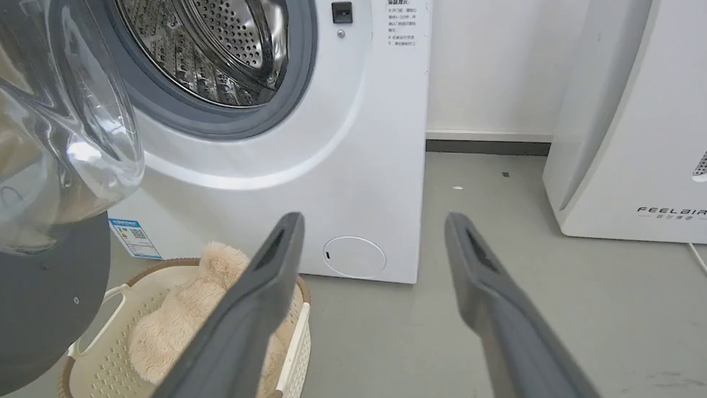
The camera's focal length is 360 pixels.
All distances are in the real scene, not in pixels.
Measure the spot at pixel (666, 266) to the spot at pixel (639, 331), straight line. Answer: 18.4 cm
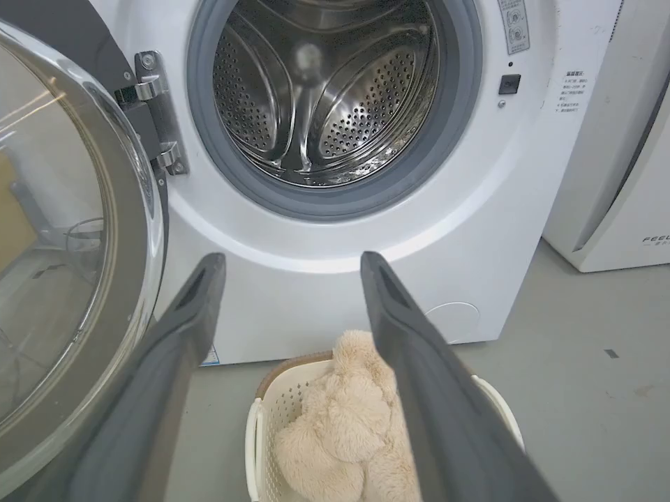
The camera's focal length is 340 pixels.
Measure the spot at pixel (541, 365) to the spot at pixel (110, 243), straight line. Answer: 72.8 cm
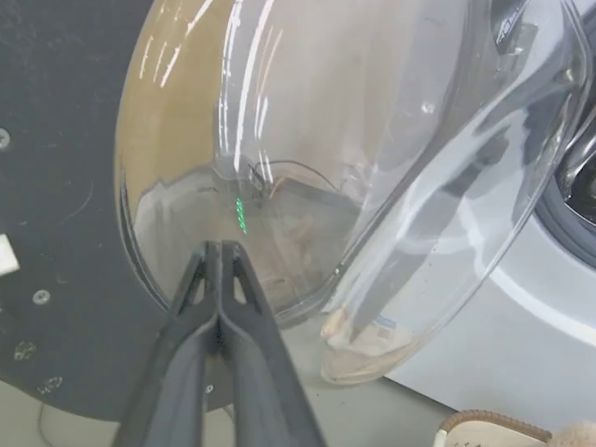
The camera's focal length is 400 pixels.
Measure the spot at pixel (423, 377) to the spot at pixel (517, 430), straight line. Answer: 16.2 cm
